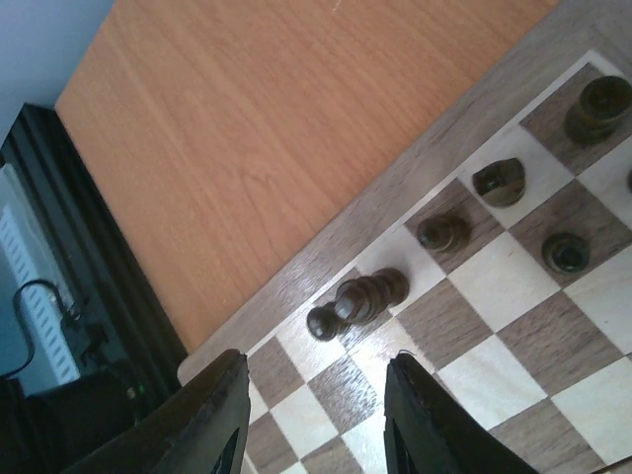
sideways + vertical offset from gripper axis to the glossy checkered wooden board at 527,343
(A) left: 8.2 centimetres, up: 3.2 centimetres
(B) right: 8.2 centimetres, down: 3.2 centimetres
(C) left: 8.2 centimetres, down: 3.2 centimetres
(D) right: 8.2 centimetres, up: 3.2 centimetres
B
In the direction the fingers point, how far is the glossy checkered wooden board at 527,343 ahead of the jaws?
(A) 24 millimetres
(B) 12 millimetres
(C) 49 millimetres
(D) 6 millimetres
C
